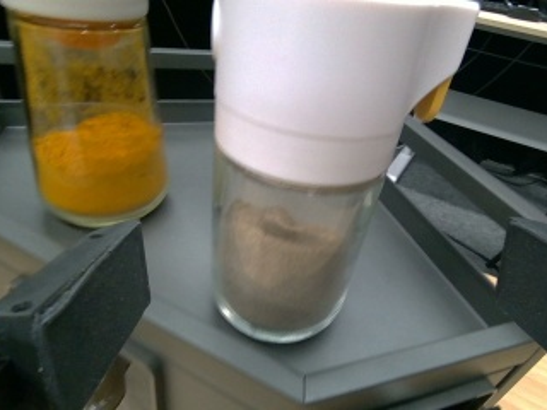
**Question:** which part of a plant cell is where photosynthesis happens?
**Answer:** the chloroplasts

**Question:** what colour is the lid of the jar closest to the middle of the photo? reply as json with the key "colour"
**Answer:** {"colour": "white"}

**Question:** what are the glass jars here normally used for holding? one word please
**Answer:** spices

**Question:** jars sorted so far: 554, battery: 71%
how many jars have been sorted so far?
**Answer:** 554 jars have been sorted so far.

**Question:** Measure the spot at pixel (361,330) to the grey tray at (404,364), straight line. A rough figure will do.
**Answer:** distance from the spot at pixel (361,330) to the grey tray at (404,364) is roughly 2 in

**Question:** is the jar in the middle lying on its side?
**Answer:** no, it's standing upright

